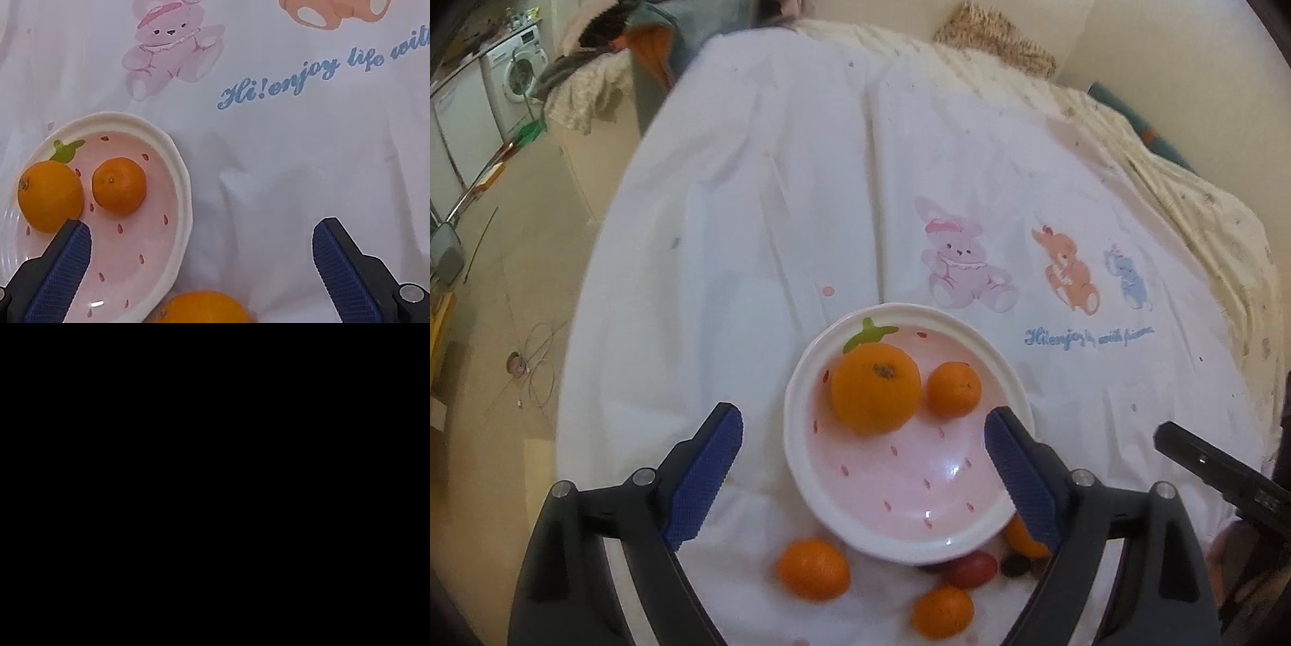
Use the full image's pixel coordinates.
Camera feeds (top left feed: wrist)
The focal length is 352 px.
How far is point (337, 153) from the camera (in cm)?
21.8
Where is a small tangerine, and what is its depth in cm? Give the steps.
Position in the image: (119, 184)
Edge pixels: (119, 157), (119, 216)
Size in the image = 216 - 157 = 59 px
Actual size ≈ 4.6 cm
Depth = focal length · actual size / size in the image = 352 · 4.6 / 59 = 27.4 cm
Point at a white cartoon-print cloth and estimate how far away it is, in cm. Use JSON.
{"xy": [329, 72], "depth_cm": 24.6}
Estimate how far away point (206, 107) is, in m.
0.279
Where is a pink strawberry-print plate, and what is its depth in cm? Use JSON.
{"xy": [159, 266], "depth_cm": 23.7}
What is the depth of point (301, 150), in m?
0.231
